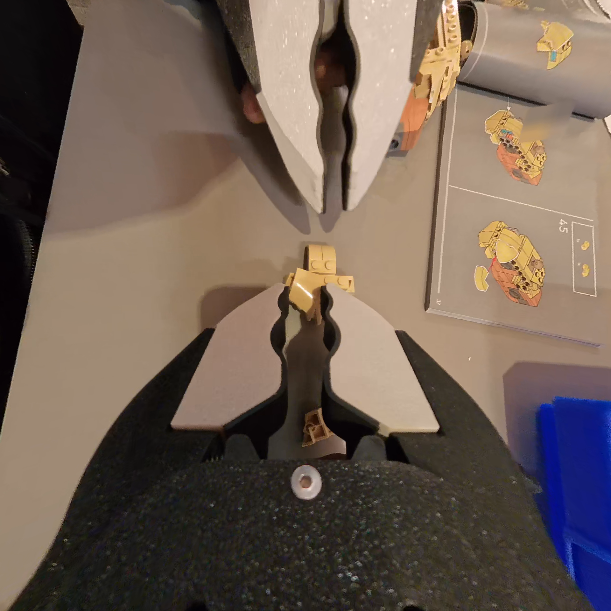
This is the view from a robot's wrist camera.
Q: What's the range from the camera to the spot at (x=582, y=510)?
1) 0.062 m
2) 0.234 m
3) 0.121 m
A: 3
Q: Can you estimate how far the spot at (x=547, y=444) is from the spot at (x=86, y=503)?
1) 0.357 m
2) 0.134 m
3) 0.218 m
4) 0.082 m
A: 3
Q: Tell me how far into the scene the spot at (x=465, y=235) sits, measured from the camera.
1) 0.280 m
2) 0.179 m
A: 2
